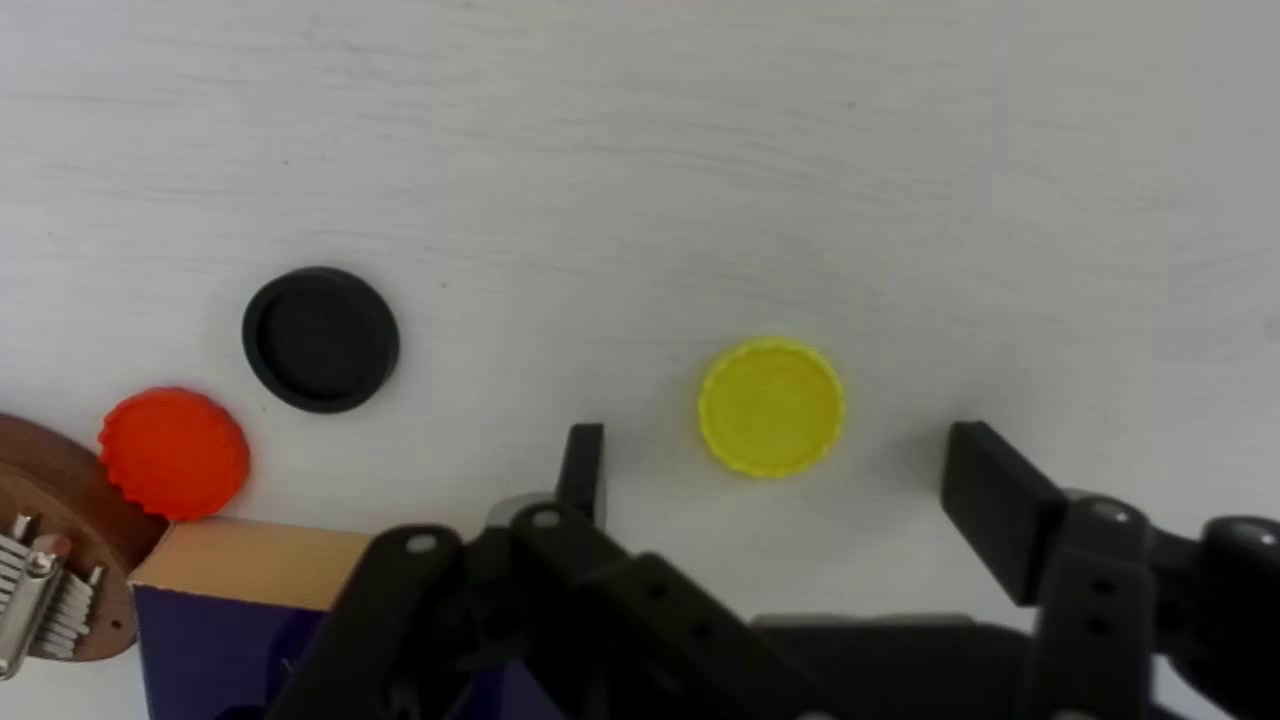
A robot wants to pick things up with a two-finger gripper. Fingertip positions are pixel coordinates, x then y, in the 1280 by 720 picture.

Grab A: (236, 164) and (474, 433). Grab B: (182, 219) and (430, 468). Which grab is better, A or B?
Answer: B

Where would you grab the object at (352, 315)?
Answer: [[244, 234], [401, 434]]

